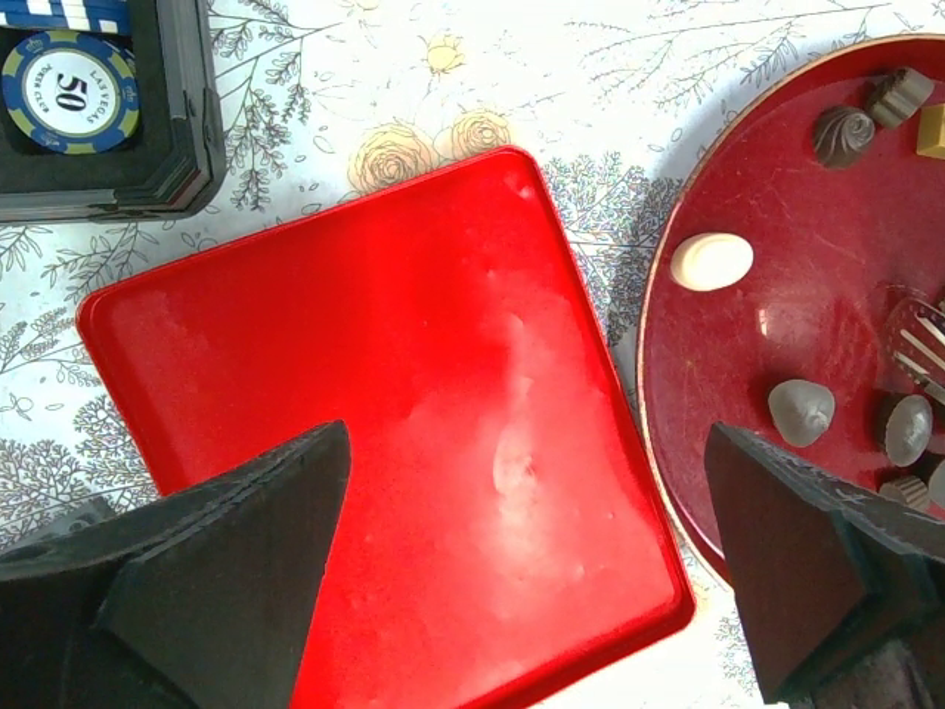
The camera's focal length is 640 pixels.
Copying the photo's arrangement of the blue-edged poker chip @ [71, 92] and the red lid onto a shelf, which side would the blue-edged poker chip @ [71, 92] occupy, left or right?
[a] left [b] right
a
From the camera's viewpoint, on which side of the red lid is the blue-edged poker chip @ [71, 92] located: left or right?
[a] right [b] left
b
Turn this picture through a full turn: is the black case @ [2, 180] then on the left or right of it?
[a] left [b] right
a
If objects in the photo were listed from top to bottom, which of the blue-edged poker chip @ [71, 92] or the red lid would come later?
[a] the red lid [b] the blue-edged poker chip
a
Starting at the middle of the photo, does the path to the round plate @ [871, 232] head away from or towards the left border?
[a] away from [b] towards
a
